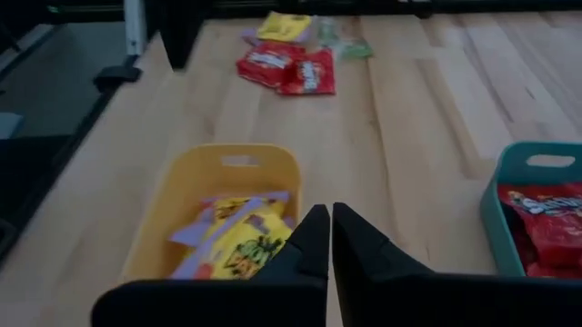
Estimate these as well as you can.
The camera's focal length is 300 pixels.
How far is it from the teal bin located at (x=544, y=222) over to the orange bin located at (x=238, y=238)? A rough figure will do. 213 mm
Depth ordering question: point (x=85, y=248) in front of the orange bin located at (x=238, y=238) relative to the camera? No
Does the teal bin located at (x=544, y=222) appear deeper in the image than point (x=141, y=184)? No
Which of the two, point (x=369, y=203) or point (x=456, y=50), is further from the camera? Point (x=456, y=50)
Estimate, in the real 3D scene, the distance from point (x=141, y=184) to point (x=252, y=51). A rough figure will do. 234 mm
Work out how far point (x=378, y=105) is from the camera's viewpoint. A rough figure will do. 347 mm
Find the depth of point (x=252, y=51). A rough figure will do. 411 mm
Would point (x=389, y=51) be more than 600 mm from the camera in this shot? No
